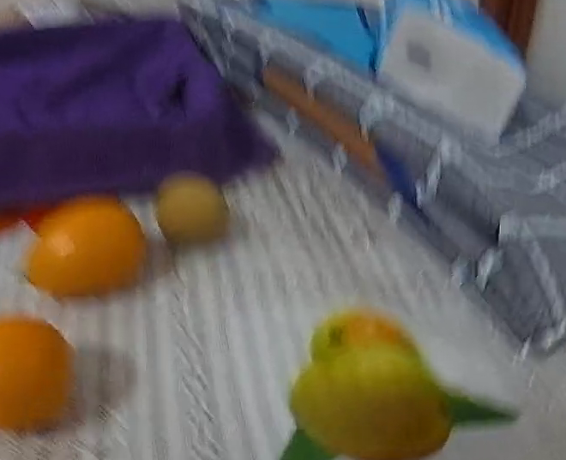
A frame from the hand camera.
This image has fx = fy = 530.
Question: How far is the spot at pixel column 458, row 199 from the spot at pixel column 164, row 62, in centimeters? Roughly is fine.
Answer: I'd say 19 centimeters.

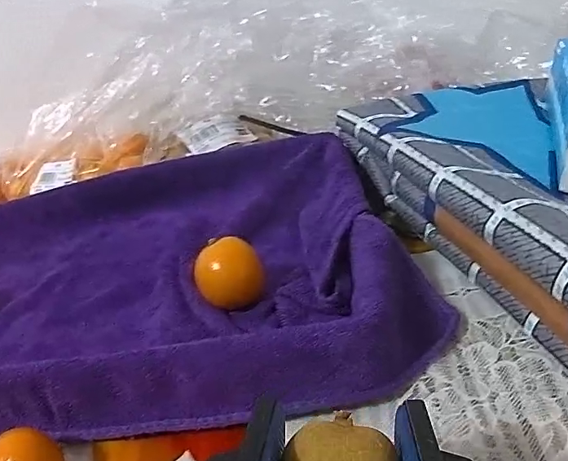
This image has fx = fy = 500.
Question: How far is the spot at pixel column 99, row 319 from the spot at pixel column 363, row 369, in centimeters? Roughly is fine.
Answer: I'd say 15 centimeters.

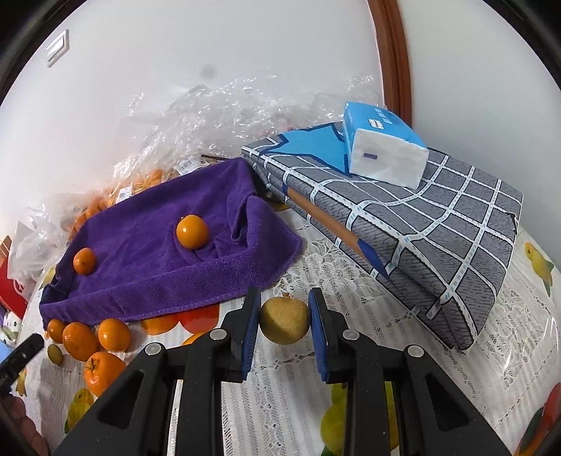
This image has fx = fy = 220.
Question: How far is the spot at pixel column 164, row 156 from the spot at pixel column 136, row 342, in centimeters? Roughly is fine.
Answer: I'd say 35 centimeters.

